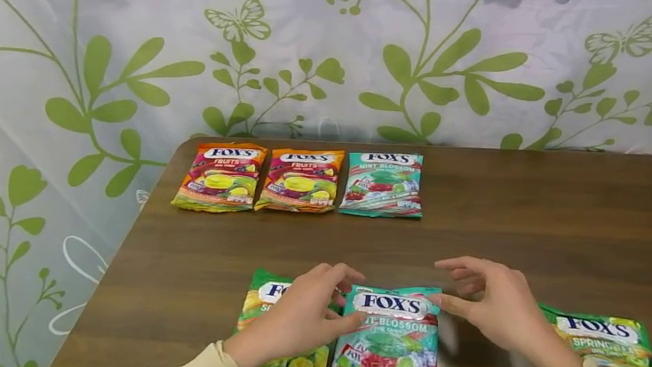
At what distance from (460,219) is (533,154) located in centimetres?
24.7

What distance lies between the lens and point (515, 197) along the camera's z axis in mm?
697

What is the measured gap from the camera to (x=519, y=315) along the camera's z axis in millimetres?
412

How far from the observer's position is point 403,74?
70.1 cm

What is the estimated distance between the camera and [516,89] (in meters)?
0.65

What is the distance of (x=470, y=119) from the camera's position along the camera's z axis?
2.407 feet

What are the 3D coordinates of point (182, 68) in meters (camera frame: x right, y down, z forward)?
(-0.261, -0.234, 0.769)

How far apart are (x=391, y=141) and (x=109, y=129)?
0.52 m

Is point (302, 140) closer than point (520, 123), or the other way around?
point (520, 123)

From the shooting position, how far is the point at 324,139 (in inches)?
35.55

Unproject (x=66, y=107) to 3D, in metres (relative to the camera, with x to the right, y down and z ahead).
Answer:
(-0.388, -0.129, 0.651)

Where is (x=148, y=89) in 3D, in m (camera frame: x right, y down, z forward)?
(-0.317, -0.188, 0.763)

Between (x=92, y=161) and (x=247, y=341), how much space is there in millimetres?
484

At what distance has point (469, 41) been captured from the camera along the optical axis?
615mm

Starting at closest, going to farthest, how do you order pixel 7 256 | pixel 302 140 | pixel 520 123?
1. pixel 7 256
2. pixel 520 123
3. pixel 302 140

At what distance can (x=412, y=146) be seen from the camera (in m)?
0.84

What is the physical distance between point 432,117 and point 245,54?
36.7cm

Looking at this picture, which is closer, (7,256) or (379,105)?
(7,256)

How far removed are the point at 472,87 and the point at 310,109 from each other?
320 millimetres

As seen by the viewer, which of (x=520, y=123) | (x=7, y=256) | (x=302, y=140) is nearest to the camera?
(x=7, y=256)

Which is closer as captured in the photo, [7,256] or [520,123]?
[7,256]

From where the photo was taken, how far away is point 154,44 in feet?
2.33

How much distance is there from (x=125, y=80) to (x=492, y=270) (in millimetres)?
663
